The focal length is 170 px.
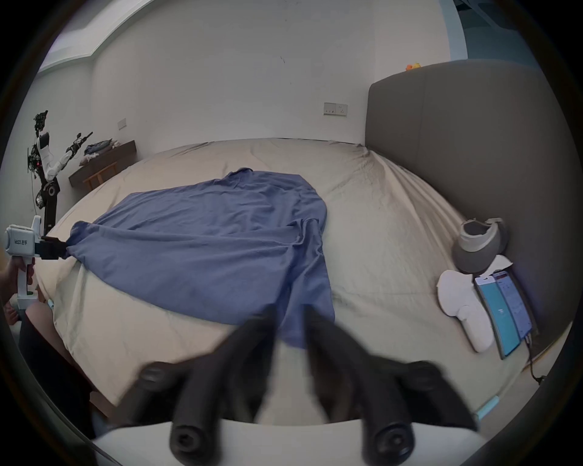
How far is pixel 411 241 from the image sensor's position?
0.26 metres

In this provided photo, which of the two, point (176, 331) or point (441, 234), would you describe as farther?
point (441, 234)

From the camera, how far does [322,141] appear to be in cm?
108.3

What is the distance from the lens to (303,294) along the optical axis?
0.17 meters

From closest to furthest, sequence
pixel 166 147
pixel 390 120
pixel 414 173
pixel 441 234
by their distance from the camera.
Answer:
pixel 441 234, pixel 414 173, pixel 390 120, pixel 166 147

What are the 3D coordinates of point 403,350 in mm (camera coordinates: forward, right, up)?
(127, 117, -123)

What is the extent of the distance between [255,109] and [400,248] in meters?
1.33

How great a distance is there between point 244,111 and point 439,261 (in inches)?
56.22

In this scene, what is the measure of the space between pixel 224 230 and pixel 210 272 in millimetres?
95

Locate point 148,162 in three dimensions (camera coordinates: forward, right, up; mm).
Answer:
(911, -1049, 519)

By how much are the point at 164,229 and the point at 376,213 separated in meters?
0.43

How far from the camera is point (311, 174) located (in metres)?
0.51

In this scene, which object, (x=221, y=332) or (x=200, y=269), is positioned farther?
(x=200, y=269)

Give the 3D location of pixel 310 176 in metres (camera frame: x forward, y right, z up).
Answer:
(0.496, 0.058, 0.171)

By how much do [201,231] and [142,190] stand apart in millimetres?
481

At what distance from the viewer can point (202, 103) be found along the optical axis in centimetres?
100.1

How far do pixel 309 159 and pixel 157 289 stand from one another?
2.171 ft

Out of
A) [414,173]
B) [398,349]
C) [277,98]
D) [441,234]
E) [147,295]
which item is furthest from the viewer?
[277,98]

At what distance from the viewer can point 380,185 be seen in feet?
1.51

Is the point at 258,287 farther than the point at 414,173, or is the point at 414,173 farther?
the point at 414,173

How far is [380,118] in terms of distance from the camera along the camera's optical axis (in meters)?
0.79

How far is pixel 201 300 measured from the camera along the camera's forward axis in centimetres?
17.3

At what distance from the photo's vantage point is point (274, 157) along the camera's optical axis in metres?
0.68
